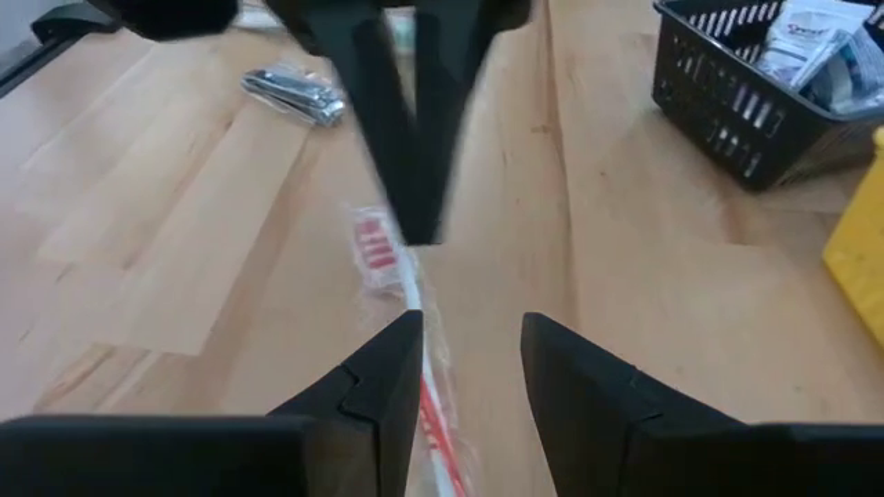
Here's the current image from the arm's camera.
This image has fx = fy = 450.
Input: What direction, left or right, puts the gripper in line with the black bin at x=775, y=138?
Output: right
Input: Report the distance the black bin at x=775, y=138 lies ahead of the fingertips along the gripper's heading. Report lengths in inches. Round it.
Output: 4
